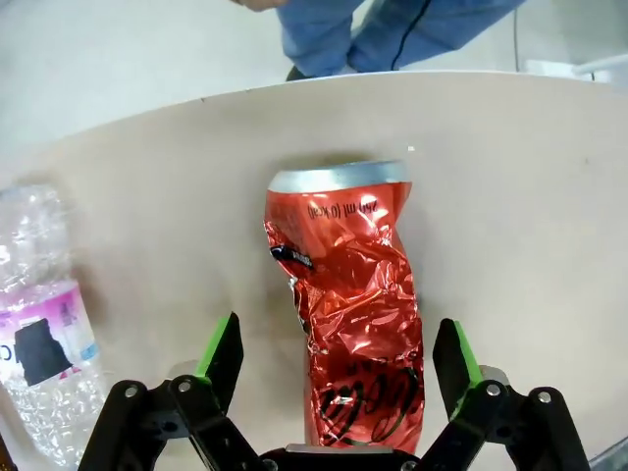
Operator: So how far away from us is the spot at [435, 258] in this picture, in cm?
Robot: Approximately 15.5 cm
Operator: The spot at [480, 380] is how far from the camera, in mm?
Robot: Approximately 96 mm
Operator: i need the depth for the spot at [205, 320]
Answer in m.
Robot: Approximately 0.156 m
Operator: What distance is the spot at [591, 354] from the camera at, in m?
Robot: Approximately 0.174 m
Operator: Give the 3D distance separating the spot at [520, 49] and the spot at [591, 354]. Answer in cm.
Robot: Approximately 110.5 cm
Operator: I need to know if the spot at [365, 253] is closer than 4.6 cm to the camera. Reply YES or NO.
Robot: NO
